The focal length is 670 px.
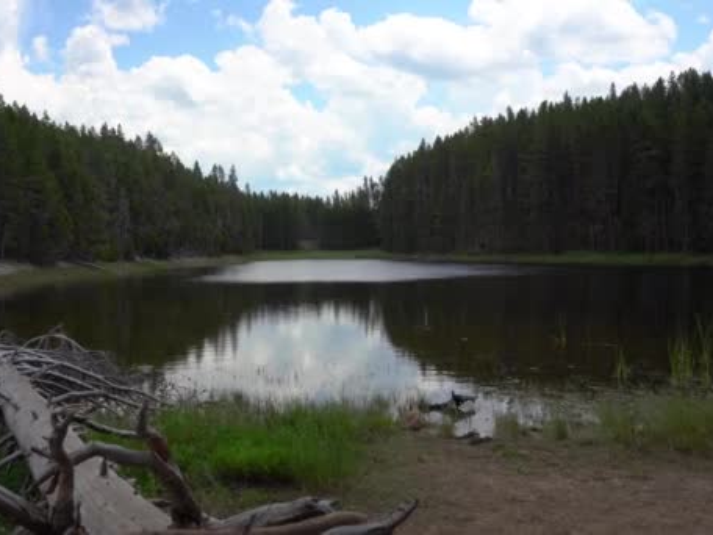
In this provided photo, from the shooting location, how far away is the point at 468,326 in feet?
77.4

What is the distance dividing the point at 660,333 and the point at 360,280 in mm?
32517

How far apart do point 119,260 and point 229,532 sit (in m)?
78.2

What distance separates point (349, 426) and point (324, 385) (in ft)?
20.9

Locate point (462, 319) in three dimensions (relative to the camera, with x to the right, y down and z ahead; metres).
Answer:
(3.95, 1.97, 25.37)

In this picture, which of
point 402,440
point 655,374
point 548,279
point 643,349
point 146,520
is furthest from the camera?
point 548,279

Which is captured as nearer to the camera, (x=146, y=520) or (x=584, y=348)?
(x=146, y=520)

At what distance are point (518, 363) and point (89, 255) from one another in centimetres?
5947

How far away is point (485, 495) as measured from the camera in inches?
241

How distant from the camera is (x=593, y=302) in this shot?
3076cm

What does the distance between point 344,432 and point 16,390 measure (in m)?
3.80

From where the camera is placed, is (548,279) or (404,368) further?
(548,279)

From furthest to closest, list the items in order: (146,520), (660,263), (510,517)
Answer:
(660,263) → (510,517) → (146,520)

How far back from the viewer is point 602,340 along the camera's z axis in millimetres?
20151

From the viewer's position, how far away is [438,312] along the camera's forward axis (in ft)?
91.9

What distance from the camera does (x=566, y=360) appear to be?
674 inches

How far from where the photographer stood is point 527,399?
1300 centimetres

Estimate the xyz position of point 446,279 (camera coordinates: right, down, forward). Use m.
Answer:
(6.74, 0.89, 50.74)

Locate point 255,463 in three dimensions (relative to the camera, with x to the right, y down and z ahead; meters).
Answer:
(-0.96, 1.86, 6.29)

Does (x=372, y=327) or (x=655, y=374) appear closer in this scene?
(x=655, y=374)

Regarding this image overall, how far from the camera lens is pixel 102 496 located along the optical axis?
3758mm

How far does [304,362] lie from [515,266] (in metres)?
59.2

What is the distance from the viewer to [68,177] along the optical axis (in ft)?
222
